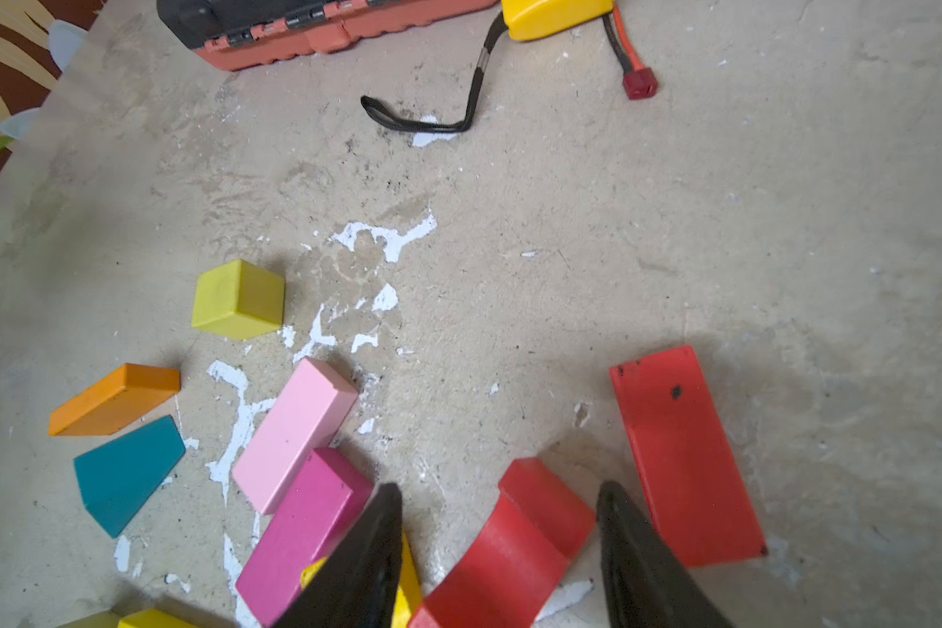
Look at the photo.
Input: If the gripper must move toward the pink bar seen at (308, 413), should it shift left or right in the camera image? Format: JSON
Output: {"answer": "left"}
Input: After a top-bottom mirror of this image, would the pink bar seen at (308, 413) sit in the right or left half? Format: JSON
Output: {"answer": "left"}
